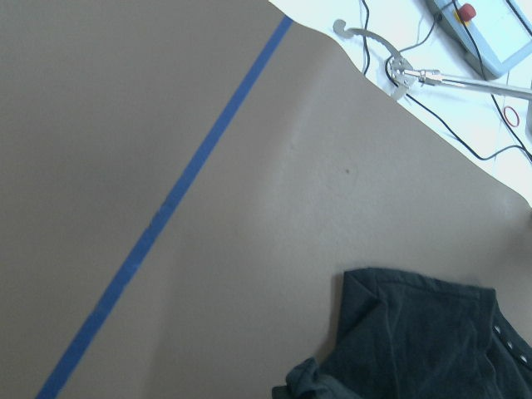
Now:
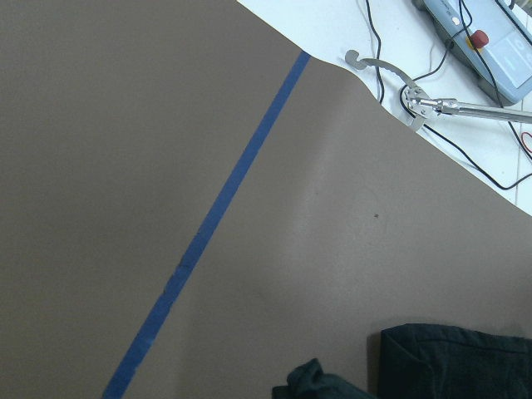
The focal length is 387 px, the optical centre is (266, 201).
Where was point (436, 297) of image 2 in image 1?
[399, 246]
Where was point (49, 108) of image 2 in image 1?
[47, 59]
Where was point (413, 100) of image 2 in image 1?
[397, 70]
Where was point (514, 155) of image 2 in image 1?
[495, 128]
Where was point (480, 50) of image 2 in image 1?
[467, 23]
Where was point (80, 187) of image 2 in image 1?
[75, 131]
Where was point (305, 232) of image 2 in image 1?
[280, 182]
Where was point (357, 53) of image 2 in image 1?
[344, 23]
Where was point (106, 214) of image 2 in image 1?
[99, 155]
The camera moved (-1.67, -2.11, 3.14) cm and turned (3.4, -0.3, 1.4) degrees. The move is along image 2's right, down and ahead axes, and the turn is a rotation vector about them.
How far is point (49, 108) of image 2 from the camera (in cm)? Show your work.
Same point in image 1: (47, 59)
Lens distortion: small
Corrected for the turn = (47, 59) rotated by (-3.4, 0.3, -1.4) degrees = (51, 90)
Disparity in y = 90 - 108 = -18 px
Pixels from centre = 90 - 201 = -111 px
Depth = (focal length * move down - pixels from centre * move ahead) / disparity = (387 * (-2.11) - (-111) * 3.14) / (-18) = (-816.57 - (-348.54)) / (-18) = -468.03 / (-18) = 26.0 cm
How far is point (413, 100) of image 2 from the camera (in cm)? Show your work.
Same point in image 1: (397, 70)
Lens distortion: small
Corrected for the turn = (397, 70) rotated by (-3.4, 0.3, -1.4) degrees = (394, 92)
Disparity in x = 394 - 413 = -19 px
Pixels from centre = 394 - 266 = 128 px
Depth = (focal length * move right - pixels from centre * move ahead) / disparity = (387 * (-1.67) - 128 * 3.14) / (-19) = (-646.29 - 401.92) / (-19) = -1048.21 / (-19) = 55.2 cm
